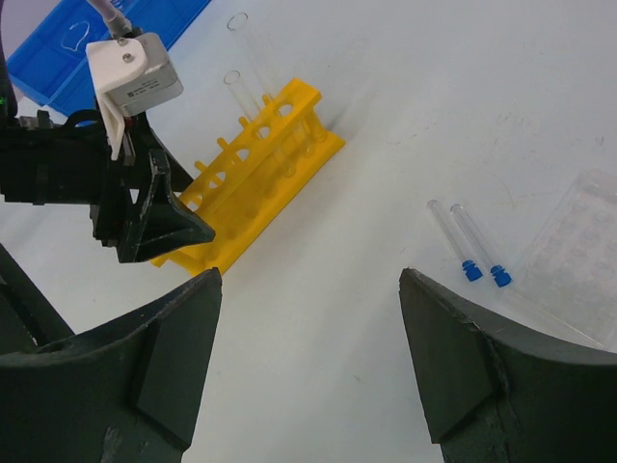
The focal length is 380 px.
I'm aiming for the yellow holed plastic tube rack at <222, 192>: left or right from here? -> Looks like left.
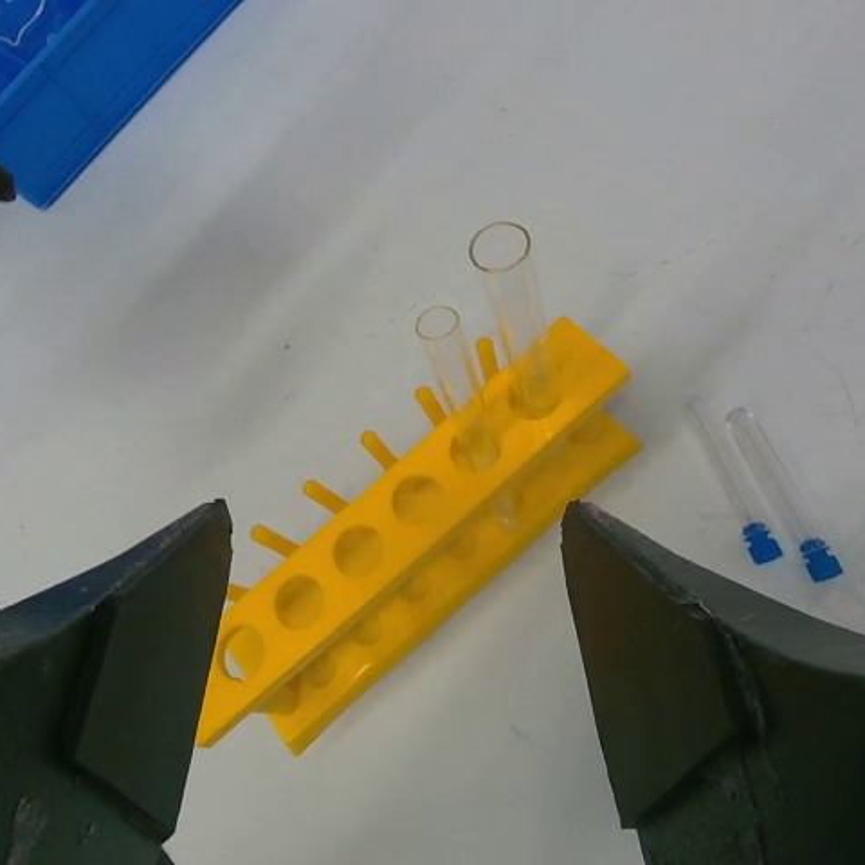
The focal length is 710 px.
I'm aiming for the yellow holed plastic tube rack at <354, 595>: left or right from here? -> Looks like left.
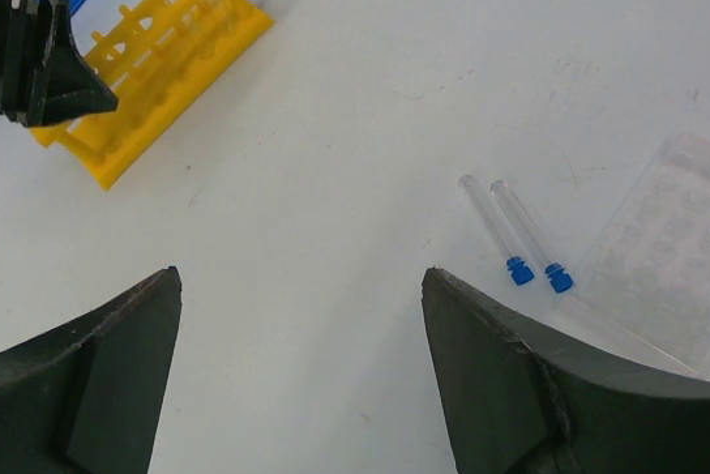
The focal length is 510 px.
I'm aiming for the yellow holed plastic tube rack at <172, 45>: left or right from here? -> Looks like left.
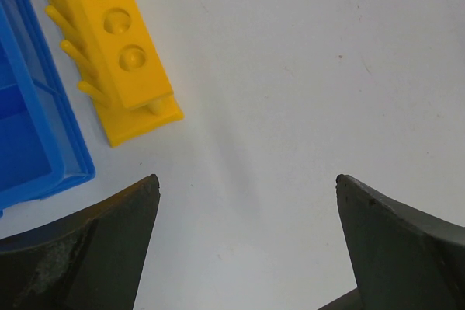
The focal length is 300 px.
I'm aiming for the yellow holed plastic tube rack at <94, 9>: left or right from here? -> Looks like left.
